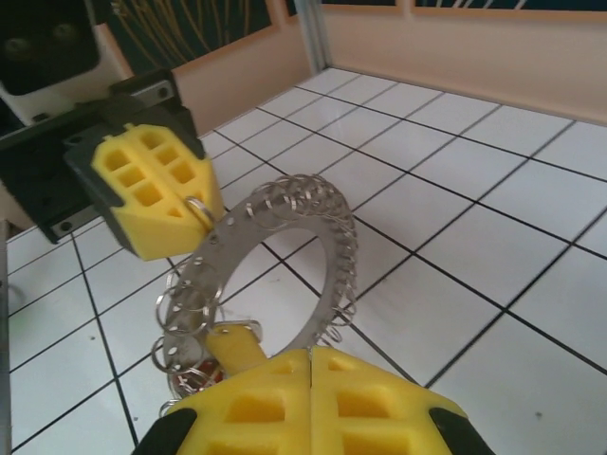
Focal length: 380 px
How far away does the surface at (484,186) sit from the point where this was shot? About 42.5 cm.
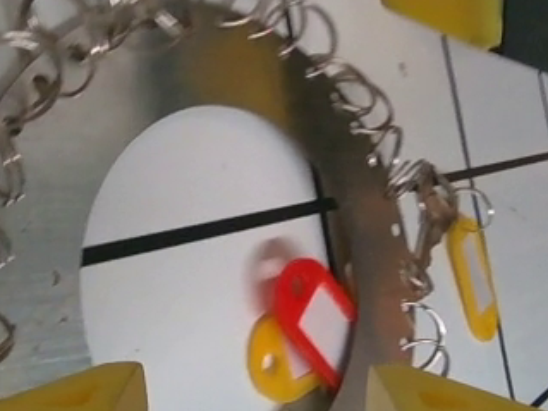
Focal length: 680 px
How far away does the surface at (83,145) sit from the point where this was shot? About 14.5 cm.
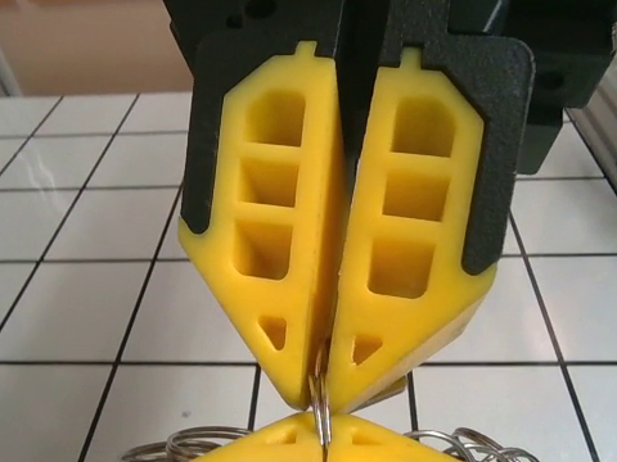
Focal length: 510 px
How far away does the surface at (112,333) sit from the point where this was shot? About 37.0 cm.
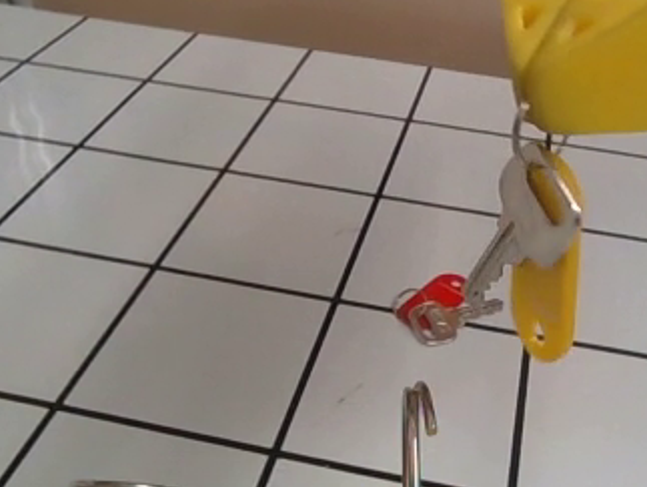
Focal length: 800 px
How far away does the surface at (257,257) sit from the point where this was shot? About 44.2 cm.
